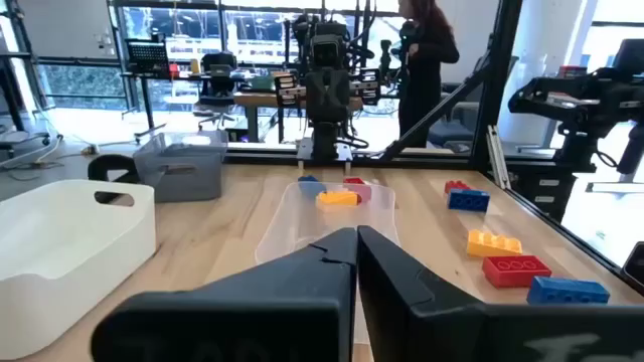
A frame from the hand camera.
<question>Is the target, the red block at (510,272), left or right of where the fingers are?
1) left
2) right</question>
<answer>2</answer>
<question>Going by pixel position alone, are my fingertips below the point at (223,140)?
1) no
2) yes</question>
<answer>2</answer>
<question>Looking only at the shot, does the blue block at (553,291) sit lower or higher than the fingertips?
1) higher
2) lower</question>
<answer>2</answer>
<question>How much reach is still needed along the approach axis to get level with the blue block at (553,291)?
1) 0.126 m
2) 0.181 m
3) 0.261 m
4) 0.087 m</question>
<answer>2</answer>
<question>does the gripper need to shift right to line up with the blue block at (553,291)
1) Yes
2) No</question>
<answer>1</answer>
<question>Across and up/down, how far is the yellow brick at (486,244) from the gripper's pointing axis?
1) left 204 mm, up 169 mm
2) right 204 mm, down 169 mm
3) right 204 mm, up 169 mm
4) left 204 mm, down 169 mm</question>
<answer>2</answer>
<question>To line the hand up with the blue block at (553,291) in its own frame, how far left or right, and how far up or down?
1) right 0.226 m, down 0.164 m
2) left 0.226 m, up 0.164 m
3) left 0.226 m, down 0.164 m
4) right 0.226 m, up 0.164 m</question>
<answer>1</answer>
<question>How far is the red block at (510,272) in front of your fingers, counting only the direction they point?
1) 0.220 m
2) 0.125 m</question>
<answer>1</answer>
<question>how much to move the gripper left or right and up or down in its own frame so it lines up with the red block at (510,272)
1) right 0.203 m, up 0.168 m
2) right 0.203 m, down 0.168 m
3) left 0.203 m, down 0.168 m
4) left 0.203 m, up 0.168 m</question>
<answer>2</answer>
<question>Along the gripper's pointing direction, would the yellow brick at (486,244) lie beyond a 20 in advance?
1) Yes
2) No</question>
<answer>2</answer>
